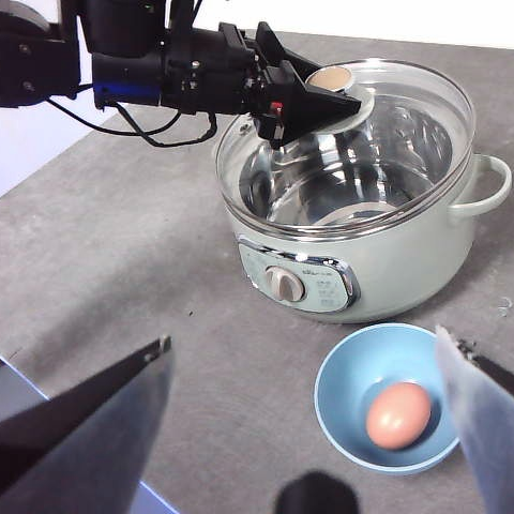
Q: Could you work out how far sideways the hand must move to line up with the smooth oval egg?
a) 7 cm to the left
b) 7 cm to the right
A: b)
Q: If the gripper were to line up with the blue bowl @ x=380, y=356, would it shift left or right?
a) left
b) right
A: b)
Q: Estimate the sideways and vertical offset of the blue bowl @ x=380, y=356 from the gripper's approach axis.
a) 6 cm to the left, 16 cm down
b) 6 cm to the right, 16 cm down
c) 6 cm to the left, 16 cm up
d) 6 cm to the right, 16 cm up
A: b)
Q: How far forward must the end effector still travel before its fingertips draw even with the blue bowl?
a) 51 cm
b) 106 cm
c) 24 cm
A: c)
